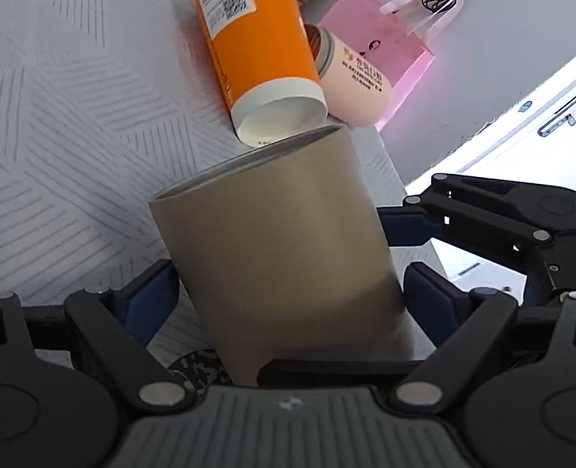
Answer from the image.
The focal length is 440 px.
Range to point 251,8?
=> 245mm
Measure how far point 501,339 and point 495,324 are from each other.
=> 4mm
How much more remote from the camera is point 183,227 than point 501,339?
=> 46mm
